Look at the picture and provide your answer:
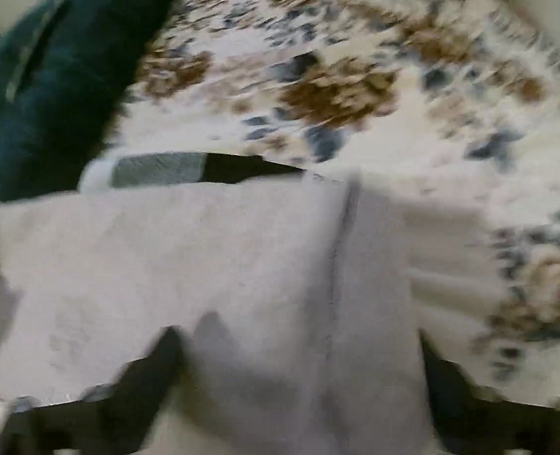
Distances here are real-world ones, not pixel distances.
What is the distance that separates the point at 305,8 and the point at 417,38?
18.6 cm

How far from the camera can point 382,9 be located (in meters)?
0.372

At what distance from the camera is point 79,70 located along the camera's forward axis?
14.84 inches

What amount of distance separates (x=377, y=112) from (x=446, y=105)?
8.1cm

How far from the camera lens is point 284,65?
33.1cm

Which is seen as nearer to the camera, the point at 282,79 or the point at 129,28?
the point at 282,79

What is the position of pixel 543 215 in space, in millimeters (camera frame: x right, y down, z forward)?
(250, -16, 208)

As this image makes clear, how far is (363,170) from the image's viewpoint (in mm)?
253

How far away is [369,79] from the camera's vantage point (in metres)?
0.298

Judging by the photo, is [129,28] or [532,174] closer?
[532,174]

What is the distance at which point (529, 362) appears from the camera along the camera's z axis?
168 mm

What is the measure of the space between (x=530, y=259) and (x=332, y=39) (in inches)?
13.55

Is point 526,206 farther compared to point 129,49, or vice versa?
point 129,49

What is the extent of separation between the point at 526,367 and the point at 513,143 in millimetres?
221

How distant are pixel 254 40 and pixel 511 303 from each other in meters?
0.434

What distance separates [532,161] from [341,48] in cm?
26.0

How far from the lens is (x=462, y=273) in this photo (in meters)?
0.208

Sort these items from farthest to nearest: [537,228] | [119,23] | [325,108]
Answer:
[119,23] → [325,108] → [537,228]

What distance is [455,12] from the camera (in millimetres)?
366

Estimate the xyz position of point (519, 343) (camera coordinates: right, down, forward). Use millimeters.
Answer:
(195, 92, 177)

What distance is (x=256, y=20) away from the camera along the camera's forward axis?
1.312 feet

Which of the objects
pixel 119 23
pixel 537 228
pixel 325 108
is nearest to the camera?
pixel 537 228

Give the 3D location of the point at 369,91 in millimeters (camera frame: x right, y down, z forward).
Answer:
(93, -145, 290)
